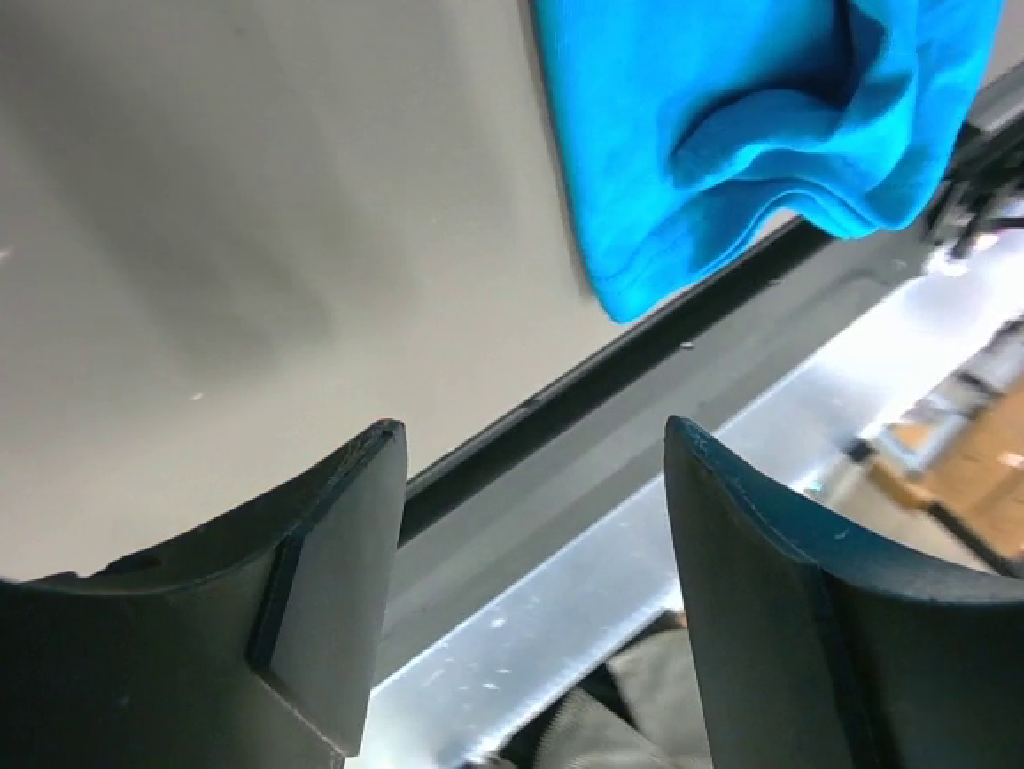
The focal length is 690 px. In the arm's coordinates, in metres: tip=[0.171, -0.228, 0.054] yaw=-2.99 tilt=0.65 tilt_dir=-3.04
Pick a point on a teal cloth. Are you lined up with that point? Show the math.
Teal cloth: pixel (744, 68)
Where the gripper would land if lowered straight down: (418, 304)
Error right in the image ~ 0.087 m
Error up in the image ~ 0.039 m
Image right, in the arm's axes = (cos(yaw), sin(yaw)) = (cos(-2.99), sin(-2.99)) = (-0.989, -0.151)
Image up, in the arm's axes = (-sin(yaw), cos(yaw)) = (0.151, -0.989)
Move = error right * image right + error up * image up = 0.087 * (-0.989, -0.151) + 0.039 * (0.151, -0.989) = (-0.080, -0.052) m
New position = tip + move = (0.171, -0.228) + (-0.080, -0.052) = (0.091, -0.280) m
Length of the move = sqrt((-0.080)**2 + (-0.052)**2) = 0.095 m
Lined up (within 0.02 m)? 0.095 >= 0.02, so no
